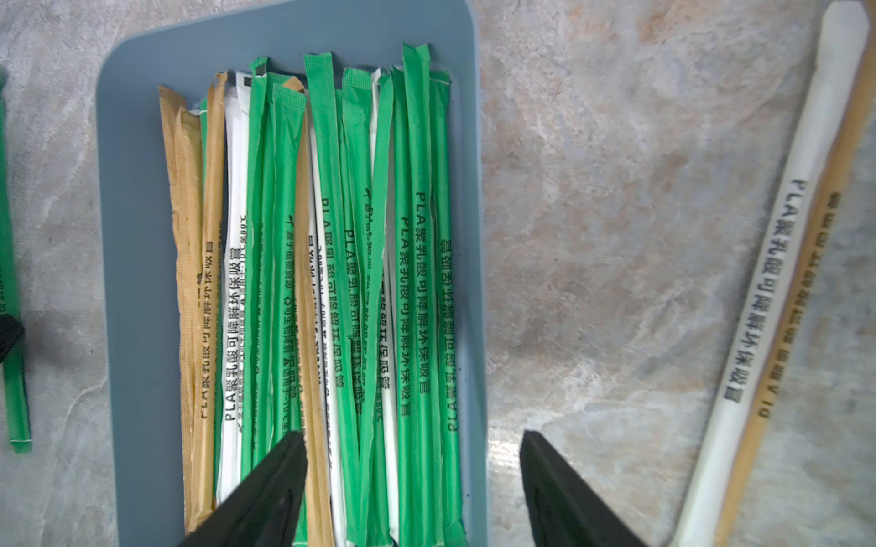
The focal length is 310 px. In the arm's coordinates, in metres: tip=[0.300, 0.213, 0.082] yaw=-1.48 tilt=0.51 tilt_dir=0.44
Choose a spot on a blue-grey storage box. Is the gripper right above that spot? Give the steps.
Blue-grey storage box: at (178, 55)
Where the gripper would land: (450, 384)
Gap right in the picture: about -0.137 m
Gap up in the picture: about 0.156 m
Picture right, in the arm's axes = (cos(yaw), sin(yaw)) = (cos(-1.48), sin(-1.48)) = (0.091, -0.996)
Picture up, in the arm's axes = (-sin(yaw), cos(yaw)) = (0.996, 0.091)
Move = gap right * picture right + gap up * picture up = -0.137 * (0.091, -0.996) + 0.156 * (0.996, 0.091) = (0.143, 0.151) m
New position = tip + move = (0.300, 0.213) + (0.143, 0.151) = (0.443, 0.364) m
Length of the move = sqrt(0.143^2 + 0.151^2) = 0.208 m
Lined up (within 0.02 m)? 0.208 >= 0.02, so no
